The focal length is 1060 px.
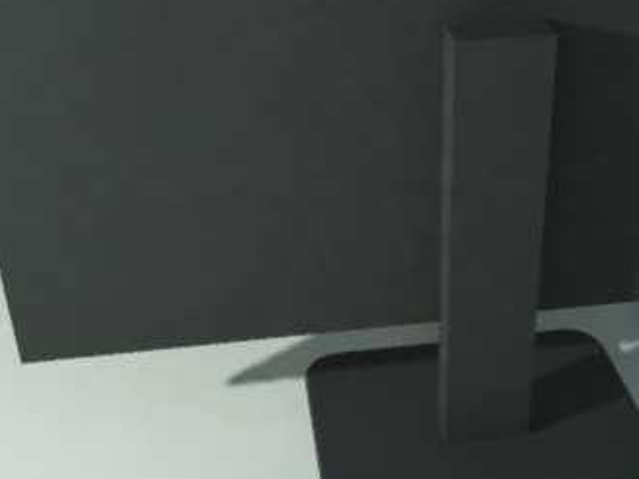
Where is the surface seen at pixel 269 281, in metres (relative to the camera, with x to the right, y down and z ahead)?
(-0.029, 0.025, 0.635)

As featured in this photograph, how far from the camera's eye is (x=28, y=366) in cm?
79.4

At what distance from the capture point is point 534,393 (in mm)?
718

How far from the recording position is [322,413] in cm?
71.3

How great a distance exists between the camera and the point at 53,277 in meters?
0.62

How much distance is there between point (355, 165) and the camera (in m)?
0.60

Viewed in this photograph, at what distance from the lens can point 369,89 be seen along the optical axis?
581mm

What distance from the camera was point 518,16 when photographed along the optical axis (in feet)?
1.87

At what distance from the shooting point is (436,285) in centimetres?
64.8

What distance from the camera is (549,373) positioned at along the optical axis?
0.74 m
